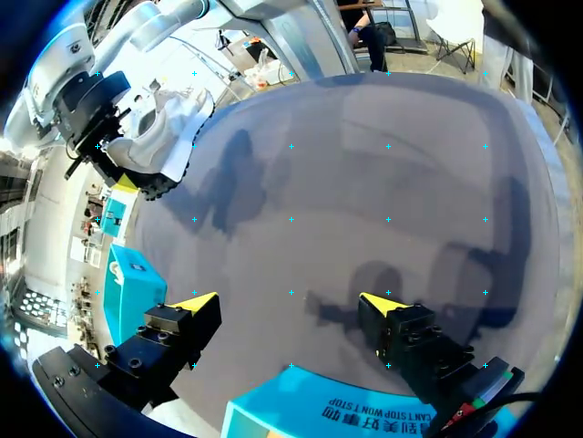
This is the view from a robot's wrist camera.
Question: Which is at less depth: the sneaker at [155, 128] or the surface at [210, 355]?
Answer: The sneaker at [155, 128].

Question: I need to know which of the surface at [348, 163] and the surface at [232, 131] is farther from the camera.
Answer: The surface at [232, 131].

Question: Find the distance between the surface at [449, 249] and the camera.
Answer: Approx. 193mm.

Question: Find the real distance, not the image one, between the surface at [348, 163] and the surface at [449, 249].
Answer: Approx. 213mm.

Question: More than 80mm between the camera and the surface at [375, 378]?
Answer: Yes.

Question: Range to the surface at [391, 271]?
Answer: Approx. 226mm.

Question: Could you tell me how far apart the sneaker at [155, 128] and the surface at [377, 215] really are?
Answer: Approx. 337mm.

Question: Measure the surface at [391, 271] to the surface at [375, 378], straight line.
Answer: Approx. 156mm.

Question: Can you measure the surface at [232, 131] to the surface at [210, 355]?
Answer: Approx. 590mm.

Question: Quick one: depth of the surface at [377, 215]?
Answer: Approx. 258mm.

